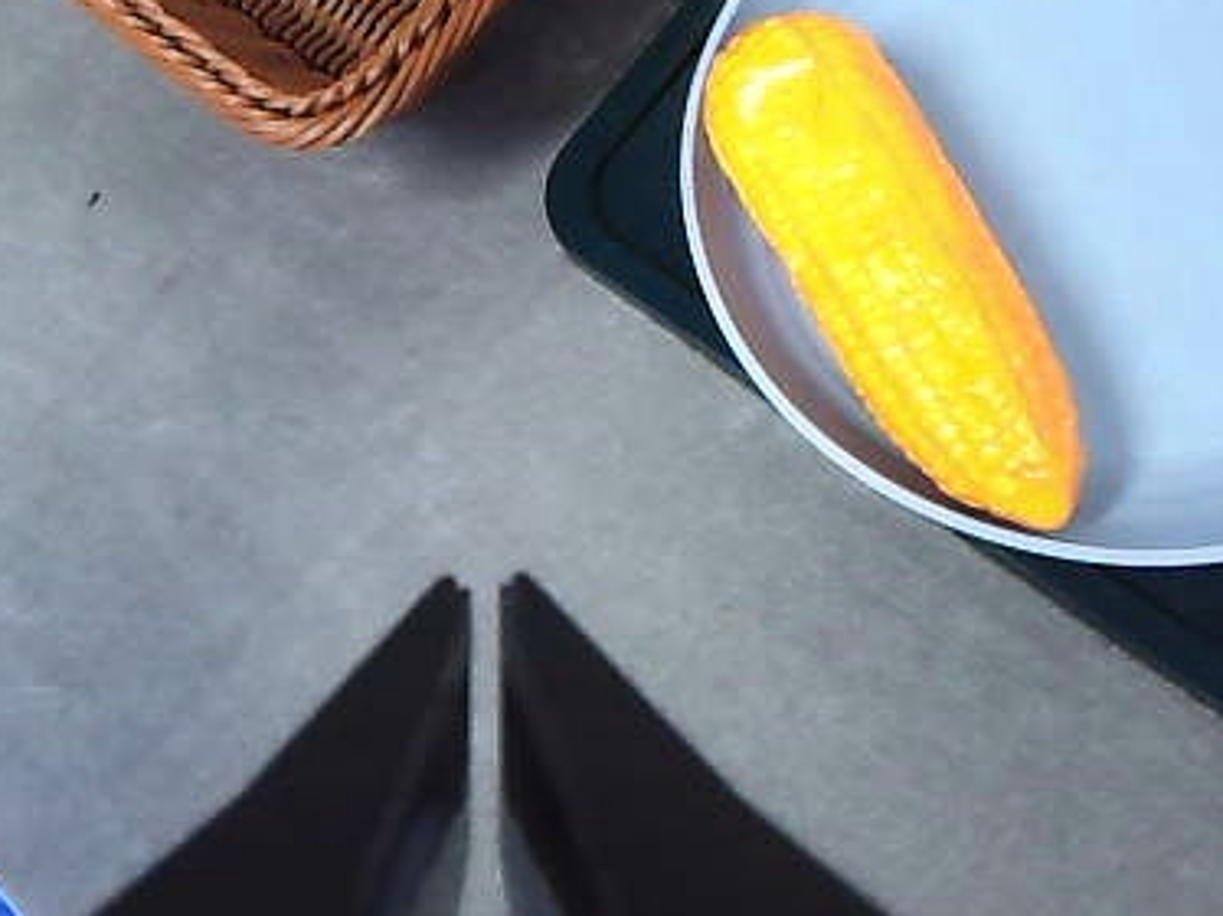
In reality, the corn is 42 mm wide.
A ruler laid along the corn would read about 132 mm.
The photo places the light-blue plate at a depth of 369 mm.
